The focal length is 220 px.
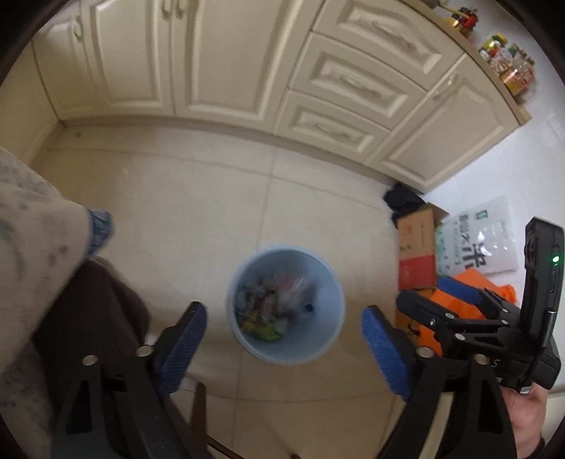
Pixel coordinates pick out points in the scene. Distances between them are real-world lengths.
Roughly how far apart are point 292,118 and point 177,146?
433mm

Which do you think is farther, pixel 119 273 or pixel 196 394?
pixel 119 273

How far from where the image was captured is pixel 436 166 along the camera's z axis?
71.7cm

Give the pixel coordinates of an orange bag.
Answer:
(457,307)

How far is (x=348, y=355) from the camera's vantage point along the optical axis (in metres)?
0.69

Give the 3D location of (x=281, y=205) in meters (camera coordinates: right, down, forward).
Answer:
(-0.013, -0.147, 0.764)

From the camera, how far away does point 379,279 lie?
799 mm

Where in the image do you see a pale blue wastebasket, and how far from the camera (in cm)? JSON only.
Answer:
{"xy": [286, 304], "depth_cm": 62.5}

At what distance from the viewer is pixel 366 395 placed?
0.67 meters

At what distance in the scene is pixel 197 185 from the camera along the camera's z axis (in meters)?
0.70

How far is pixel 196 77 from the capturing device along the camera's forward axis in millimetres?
498

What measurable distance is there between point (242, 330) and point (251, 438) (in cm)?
39.5

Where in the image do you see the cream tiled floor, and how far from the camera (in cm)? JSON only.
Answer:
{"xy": [212, 198], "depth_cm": 70.1}

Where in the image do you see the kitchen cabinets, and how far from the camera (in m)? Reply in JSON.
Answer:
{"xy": [226, 60], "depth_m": 0.446}

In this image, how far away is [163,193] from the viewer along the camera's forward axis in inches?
25.85

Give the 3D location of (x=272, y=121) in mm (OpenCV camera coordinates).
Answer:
(-43, -436, 681)

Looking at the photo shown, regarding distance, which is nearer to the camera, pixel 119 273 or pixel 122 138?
pixel 119 273

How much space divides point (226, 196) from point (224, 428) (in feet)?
2.51

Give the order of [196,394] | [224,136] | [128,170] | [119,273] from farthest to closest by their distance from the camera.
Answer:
1. [224,136]
2. [128,170]
3. [119,273]
4. [196,394]

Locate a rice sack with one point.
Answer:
[484, 240]

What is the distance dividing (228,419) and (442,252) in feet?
2.95

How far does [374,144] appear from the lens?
27.82 inches
